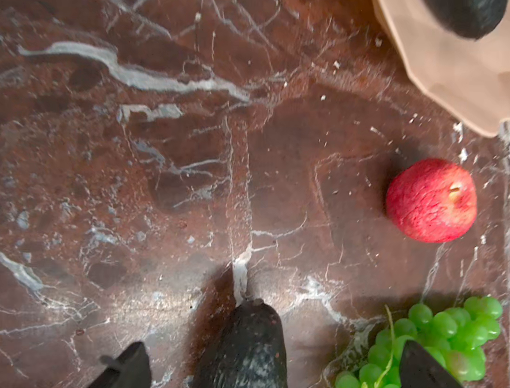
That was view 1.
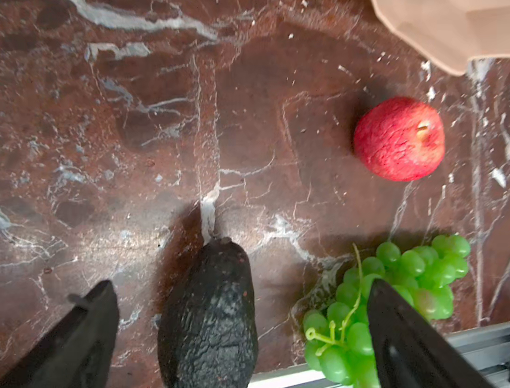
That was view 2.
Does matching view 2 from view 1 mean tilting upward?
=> no
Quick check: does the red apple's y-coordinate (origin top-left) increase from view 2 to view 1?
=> yes
